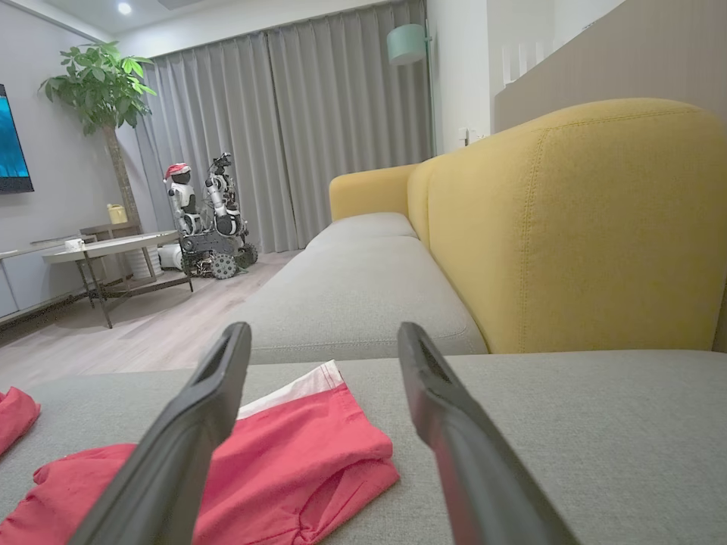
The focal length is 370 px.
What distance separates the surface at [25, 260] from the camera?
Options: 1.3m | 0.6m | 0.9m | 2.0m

2.0m

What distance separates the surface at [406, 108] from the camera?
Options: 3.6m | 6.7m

3.6m

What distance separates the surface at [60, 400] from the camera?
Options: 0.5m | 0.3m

0.5m

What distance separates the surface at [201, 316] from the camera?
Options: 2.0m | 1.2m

2.0m

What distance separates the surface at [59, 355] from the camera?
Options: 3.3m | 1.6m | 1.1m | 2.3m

1.6m

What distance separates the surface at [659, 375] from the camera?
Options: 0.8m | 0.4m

0.4m

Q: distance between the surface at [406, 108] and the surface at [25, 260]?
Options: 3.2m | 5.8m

3.2m

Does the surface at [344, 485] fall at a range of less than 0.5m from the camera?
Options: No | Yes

Yes

